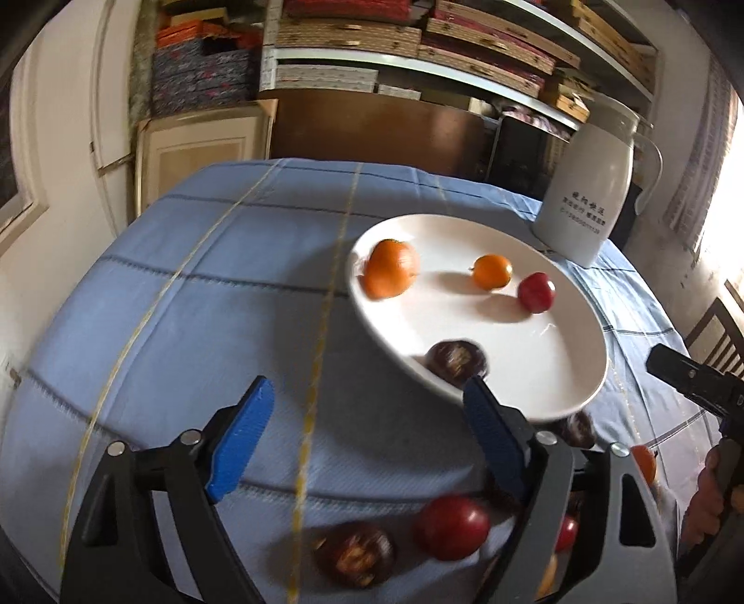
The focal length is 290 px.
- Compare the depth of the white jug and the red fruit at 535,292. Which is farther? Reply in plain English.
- The white jug lies farther out.
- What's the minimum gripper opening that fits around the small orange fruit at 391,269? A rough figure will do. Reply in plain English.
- 38 millimeters
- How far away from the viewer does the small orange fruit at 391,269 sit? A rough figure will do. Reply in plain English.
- Looks like 208 millimeters.
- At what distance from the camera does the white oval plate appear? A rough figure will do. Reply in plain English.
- 217 millimeters or so.
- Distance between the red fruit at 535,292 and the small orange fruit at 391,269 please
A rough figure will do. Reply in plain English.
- My estimate is 145 millimeters.
